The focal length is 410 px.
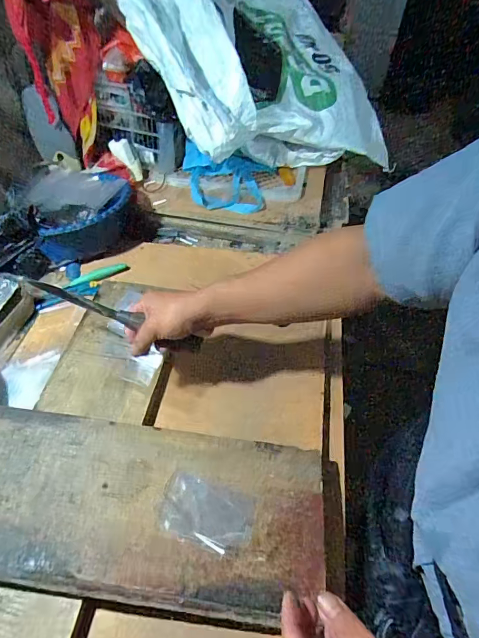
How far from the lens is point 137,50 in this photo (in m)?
0.76

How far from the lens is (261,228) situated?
33.77 inches

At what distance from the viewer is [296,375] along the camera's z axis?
642 millimetres

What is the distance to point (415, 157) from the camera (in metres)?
0.99

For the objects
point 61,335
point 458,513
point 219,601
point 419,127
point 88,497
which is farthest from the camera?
point 419,127

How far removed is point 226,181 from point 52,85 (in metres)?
0.40

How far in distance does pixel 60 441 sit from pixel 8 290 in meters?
0.30

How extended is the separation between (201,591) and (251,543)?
0.07m

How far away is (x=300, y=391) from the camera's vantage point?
62.7 cm

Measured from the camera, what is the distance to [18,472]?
0.50m

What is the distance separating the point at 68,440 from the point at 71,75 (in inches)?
26.95

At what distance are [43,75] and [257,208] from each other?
494 mm

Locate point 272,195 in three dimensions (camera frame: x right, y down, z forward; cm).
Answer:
(7.2, -27.6, 89.2)

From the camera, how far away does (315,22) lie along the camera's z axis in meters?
0.99

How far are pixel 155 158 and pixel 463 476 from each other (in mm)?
880

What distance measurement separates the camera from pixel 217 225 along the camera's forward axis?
0.87m

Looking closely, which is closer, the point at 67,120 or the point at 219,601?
the point at 219,601

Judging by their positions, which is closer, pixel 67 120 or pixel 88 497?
pixel 88 497

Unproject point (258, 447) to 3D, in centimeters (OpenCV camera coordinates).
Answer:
(2.3, 16.3, 54.3)

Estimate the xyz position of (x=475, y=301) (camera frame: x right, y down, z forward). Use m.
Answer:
(0.157, -0.013, 0.280)

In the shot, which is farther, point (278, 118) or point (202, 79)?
point (278, 118)

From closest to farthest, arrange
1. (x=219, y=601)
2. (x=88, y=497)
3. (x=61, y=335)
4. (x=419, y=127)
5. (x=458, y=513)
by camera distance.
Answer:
(x=458, y=513), (x=219, y=601), (x=88, y=497), (x=61, y=335), (x=419, y=127)

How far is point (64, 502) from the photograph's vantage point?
48.6cm
